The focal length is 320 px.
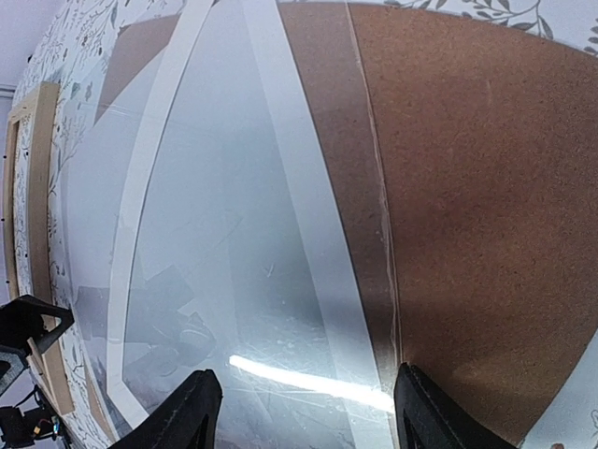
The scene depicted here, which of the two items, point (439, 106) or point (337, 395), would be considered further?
point (337, 395)

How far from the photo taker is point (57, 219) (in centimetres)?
26.6

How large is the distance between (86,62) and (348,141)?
10.91 inches

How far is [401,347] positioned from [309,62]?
4.15 inches

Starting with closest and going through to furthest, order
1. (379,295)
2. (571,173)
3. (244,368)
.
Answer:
(571,173) → (379,295) → (244,368)

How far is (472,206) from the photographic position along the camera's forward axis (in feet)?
0.275

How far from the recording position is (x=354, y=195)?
10.2 centimetres

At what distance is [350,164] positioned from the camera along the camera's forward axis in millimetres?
103

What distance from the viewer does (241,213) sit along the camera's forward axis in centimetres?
12.7

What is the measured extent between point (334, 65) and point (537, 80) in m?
0.068

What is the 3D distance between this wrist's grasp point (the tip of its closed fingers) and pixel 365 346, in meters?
0.025

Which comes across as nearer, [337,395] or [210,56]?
[337,395]

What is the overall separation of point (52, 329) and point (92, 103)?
0.234m

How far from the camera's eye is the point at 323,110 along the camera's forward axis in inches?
4.19

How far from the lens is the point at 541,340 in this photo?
7.3cm

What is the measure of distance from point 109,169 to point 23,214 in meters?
0.270

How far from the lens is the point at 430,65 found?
3.41 inches

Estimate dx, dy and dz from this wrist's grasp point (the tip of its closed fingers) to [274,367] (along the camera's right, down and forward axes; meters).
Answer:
(-0.012, 0.008, 0.030)

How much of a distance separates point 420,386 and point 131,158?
0.187 m

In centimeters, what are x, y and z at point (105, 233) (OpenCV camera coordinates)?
(-13.8, 0.7, 19.6)

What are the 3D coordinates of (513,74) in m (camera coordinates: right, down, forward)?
(0.064, -0.044, 0.073)

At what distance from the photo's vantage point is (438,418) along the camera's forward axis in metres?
0.061

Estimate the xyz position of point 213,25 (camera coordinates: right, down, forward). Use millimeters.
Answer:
(-43, -98, 134)

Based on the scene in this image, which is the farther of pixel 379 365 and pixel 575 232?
pixel 379 365

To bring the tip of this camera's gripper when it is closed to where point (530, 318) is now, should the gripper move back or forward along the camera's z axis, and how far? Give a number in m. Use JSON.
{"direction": "back", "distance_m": 0.018}

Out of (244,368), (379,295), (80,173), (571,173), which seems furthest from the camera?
(80,173)

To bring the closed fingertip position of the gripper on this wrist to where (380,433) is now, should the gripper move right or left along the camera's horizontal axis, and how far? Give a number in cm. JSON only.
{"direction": "right", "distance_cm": 2.9}
